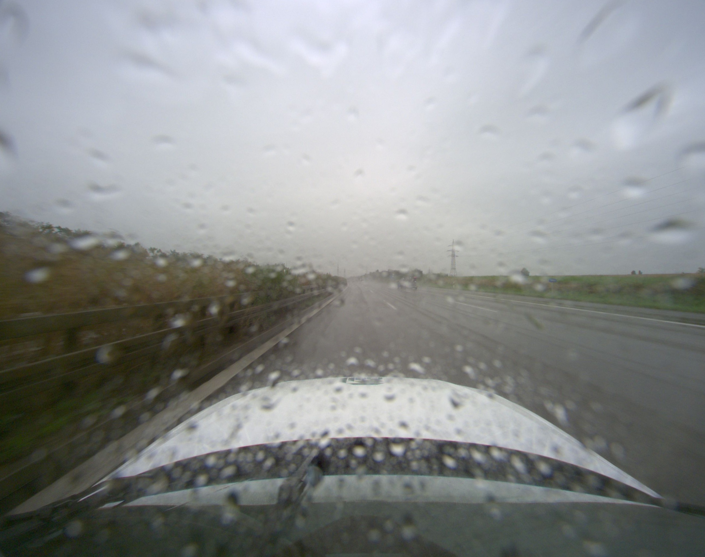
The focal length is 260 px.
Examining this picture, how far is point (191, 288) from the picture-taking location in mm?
6282

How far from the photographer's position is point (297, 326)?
8.86 metres

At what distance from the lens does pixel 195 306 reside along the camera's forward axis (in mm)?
5372

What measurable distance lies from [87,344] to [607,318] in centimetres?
1402

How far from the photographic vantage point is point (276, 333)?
785 cm

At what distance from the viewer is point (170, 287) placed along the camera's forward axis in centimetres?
557

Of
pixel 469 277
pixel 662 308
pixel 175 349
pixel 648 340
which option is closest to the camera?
pixel 175 349

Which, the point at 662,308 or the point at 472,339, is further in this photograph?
the point at 662,308

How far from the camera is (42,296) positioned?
3.00 m

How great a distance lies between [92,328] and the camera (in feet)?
11.7

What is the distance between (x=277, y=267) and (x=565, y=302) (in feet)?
67.6

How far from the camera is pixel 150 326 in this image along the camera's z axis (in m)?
4.72

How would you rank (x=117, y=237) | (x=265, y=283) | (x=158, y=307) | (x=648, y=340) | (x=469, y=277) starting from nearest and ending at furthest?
(x=158, y=307)
(x=117, y=237)
(x=648, y=340)
(x=265, y=283)
(x=469, y=277)

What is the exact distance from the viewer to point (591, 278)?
22.1m

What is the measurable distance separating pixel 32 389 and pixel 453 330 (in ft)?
26.2

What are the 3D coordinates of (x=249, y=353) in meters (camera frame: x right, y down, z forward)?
(-2.31, 1.62, 5.64)

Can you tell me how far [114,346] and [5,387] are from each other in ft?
2.99

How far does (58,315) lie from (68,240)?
940 millimetres

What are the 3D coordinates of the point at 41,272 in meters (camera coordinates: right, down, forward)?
(-3.65, -0.05, 3.05)

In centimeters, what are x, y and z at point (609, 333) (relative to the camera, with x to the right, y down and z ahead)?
(667, 148, 699)

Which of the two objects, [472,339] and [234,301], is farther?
[234,301]

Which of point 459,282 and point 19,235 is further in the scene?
point 459,282

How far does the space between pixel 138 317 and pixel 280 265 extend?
6.91 m
